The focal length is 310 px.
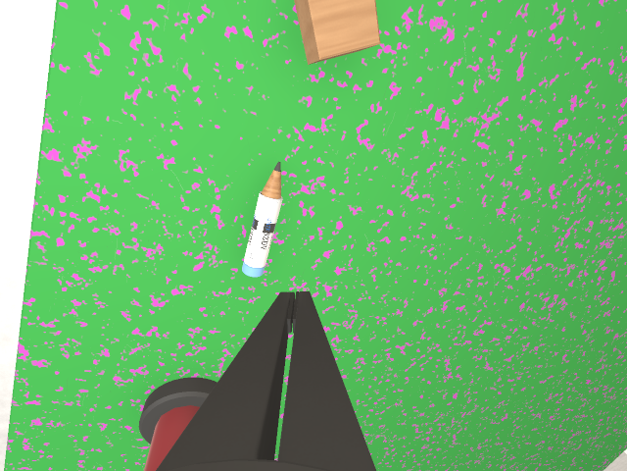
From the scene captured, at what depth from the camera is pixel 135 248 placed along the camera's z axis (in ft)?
0.816

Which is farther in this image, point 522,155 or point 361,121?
point 522,155

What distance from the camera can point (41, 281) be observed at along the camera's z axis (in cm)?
24.4

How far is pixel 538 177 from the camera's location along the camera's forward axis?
30.2 cm

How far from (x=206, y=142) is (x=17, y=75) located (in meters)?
0.966

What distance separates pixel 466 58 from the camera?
0.790 feet

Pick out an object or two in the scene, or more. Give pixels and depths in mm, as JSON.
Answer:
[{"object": "cube", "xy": [337, 27], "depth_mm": 180}, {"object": "marker", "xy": [264, 225], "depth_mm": 243}]

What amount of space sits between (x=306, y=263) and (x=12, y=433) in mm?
328

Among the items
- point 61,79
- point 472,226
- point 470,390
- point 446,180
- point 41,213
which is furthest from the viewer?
point 470,390

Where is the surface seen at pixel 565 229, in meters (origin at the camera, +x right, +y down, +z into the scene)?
(0.277, -0.007, 0.338)

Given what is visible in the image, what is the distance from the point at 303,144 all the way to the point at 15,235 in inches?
46.02

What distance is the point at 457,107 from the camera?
256 mm

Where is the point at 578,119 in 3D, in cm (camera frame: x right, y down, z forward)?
(24.4, -10.7, 28.4)

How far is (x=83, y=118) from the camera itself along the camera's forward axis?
0.205 metres

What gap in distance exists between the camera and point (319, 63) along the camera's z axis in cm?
22.1

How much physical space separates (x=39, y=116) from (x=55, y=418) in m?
0.899

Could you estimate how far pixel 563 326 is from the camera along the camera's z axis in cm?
41.1

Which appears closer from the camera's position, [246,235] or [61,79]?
[61,79]
